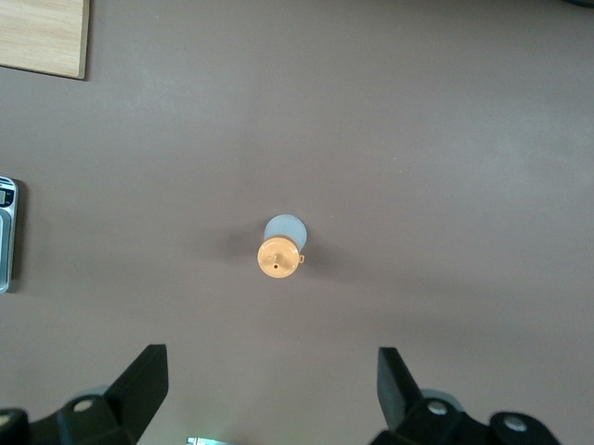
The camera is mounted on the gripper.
How much farther forward along the tool axis is the sauce bottle than the fingertips? Answer in a sentence. It's 28.9 cm.
